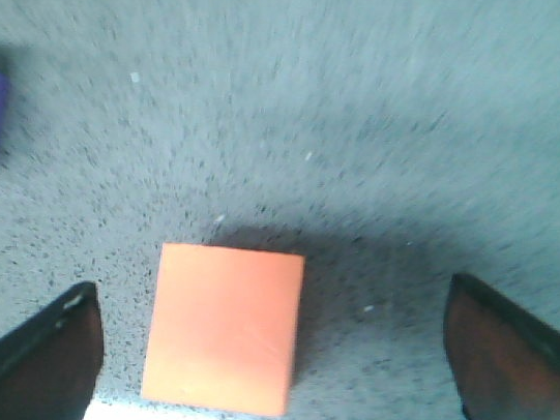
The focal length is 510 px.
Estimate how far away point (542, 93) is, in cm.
28.2
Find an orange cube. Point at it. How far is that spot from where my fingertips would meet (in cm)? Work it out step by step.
Where the fingertips would meet: pixel (284, 317), depth ≈ 11.7 cm
Orange cube: pixel (226, 307), depth ≈ 20.4 cm
Ahead = object depth - fingertip depth = 20.4 - 11.7 = 8.7 cm
Right of the fingertips ≈ -2.1 cm
Down from the fingertips ≈ 2.0 cm
Total distance = √(ahead² + right² + down²) = √(8.7² + (-2.1)² + 2.0²) = 9.2 cm
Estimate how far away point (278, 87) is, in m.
0.290
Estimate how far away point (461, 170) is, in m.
0.275
